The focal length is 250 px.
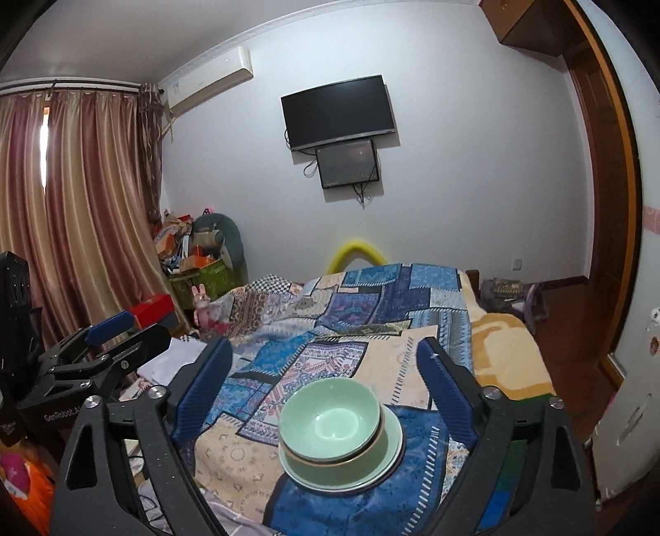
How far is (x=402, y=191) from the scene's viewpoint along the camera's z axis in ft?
5.275

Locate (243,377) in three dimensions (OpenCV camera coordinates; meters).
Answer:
(-0.195, 0.256, 0.576)

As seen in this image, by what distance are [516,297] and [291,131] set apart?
1.866 meters

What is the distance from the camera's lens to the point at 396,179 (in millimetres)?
1590

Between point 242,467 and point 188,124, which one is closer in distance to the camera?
point 242,467

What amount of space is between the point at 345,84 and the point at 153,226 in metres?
1.957

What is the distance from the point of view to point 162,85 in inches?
64.06

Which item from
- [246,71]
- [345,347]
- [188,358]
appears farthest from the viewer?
[246,71]

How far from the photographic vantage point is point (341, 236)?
1822mm

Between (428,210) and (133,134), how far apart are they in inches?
99.00

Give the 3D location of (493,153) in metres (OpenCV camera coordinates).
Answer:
(1.193, -0.845, 1.333)

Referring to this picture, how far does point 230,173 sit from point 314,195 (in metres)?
0.732

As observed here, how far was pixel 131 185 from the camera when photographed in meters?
1.561

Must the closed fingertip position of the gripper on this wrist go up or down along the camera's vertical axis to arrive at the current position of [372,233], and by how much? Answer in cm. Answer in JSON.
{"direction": "up", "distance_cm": 32.4}

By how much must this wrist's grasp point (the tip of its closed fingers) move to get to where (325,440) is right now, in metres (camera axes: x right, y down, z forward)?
(0.003, 0.209, 0.192)

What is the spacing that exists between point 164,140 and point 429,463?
2.820 m

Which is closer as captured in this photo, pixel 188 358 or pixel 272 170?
pixel 188 358

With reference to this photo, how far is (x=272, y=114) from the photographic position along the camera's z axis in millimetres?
1615

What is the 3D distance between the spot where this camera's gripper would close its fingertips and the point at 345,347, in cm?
50.1

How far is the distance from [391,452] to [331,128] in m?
1.724

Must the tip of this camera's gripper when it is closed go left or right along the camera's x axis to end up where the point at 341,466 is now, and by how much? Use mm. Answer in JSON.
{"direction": "right", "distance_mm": 22}

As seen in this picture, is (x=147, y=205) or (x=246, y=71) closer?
(x=246, y=71)

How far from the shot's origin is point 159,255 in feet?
5.664

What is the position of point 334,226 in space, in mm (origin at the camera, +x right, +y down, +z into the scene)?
(86, -339, 1809)

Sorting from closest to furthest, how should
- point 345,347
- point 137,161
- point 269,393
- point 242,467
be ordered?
1. point 242,467
2. point 269,393
3. point 345,347
4. point 137,161

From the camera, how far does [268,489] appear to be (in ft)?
0.901

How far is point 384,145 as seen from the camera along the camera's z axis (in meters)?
1.525
